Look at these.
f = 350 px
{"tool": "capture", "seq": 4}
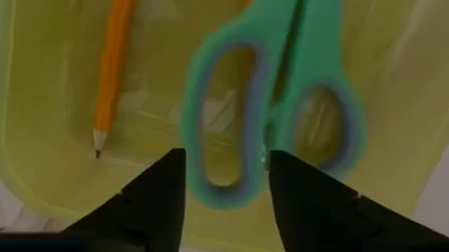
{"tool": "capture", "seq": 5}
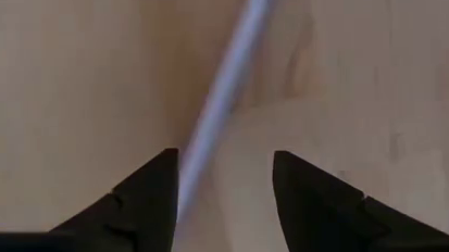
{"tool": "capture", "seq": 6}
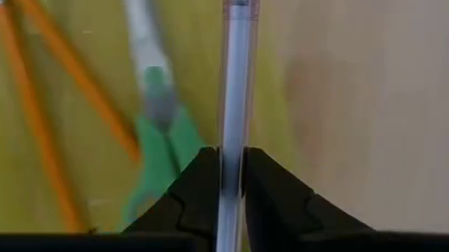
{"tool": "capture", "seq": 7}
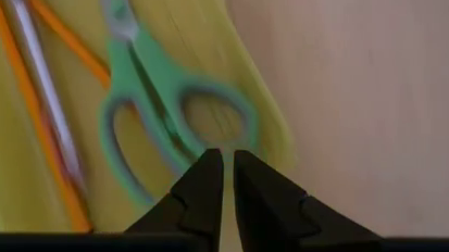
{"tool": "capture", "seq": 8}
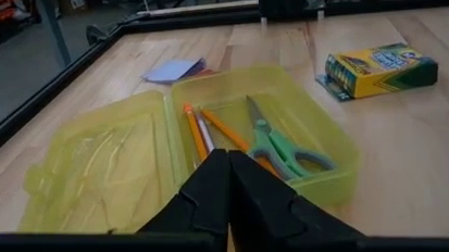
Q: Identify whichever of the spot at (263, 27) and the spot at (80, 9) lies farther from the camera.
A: That would be the spot at (80, 9).
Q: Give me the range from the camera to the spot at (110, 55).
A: About 66.8 centimeters.
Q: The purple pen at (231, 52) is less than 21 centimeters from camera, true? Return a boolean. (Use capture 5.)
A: True
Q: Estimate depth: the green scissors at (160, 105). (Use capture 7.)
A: Roughly 18.0 centimeters.
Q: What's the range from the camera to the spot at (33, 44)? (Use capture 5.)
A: 11.6 centimeters.
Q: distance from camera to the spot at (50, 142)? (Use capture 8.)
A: About 39.0 centimeters.
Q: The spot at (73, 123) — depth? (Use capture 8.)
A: It's roughly 41.9 centimeters from the lens.
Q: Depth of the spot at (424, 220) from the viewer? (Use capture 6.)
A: The depth is 18.4 centimeters.
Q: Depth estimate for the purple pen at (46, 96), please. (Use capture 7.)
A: 19.5 centimeters from the camera.
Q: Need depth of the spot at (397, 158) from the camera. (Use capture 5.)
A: The camera is 14.7 centimeters from the spot at (397, 158).
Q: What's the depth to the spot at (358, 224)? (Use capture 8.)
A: About 27.2 centimeters.
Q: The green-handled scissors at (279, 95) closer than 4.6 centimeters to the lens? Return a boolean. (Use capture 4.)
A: False
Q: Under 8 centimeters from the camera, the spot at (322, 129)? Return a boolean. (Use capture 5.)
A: False
